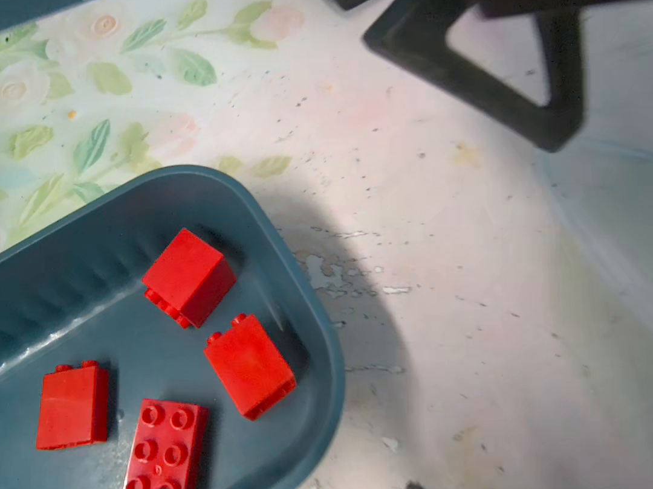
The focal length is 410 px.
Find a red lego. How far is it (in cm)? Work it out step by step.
Position in the image: (188, 279)
Edges: (164, 311), (214, 249)
Size in the image = √((214 − 164)² + (311 − 249)²) = 80 px
Actual size ≈ 4.3 cm
Depth = focal length × actual size ÷ size in the image = 410 × 4.3 ÷ 80 = 22.0 cm
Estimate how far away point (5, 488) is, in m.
0.231
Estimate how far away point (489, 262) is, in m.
0.249
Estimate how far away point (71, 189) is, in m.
0.307
